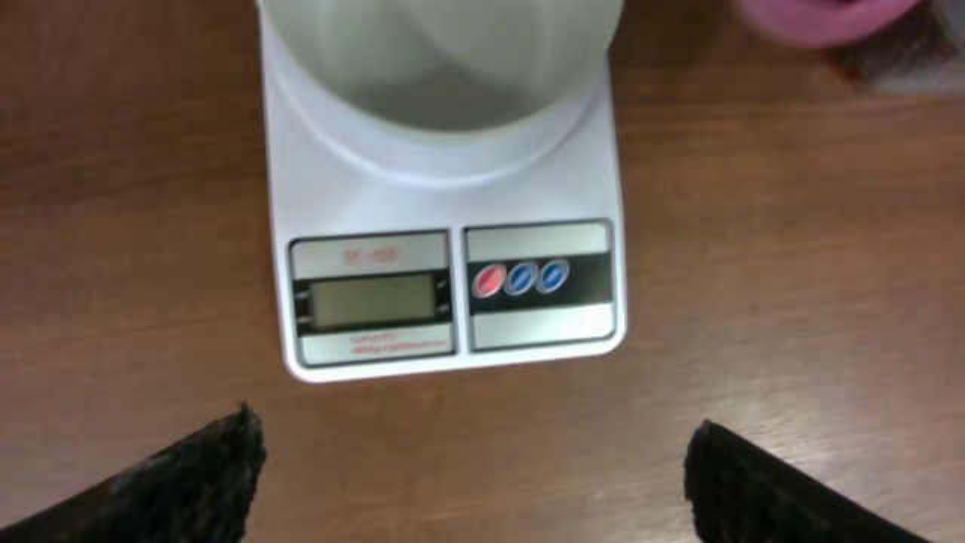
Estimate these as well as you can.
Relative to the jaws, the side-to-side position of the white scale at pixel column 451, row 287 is thirteen millimetres left.
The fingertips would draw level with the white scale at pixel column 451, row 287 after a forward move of one hundred twenty millimetres.
